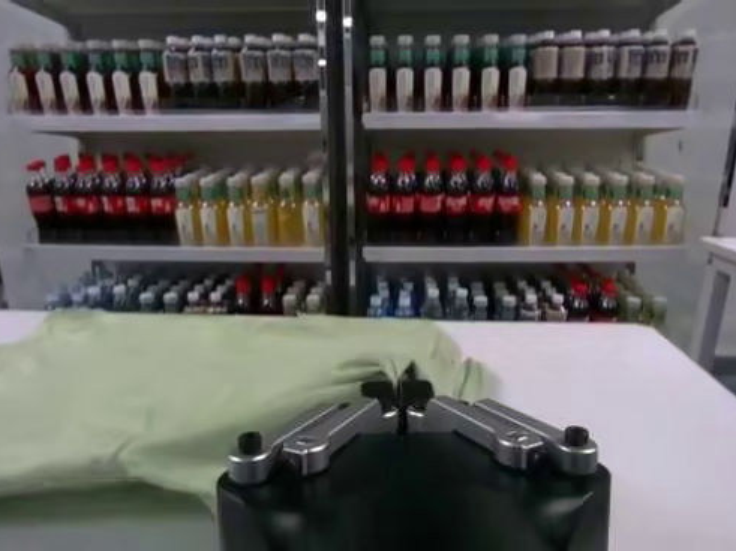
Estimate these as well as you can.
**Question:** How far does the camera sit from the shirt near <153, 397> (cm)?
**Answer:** 48.4

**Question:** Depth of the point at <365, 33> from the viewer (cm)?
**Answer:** 132.1

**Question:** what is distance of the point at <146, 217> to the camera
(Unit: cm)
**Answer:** 142.5

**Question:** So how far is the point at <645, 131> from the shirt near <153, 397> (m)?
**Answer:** 1.607

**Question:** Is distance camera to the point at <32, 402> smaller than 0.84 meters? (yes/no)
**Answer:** Yes.

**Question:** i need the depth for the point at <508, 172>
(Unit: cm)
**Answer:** 132.3

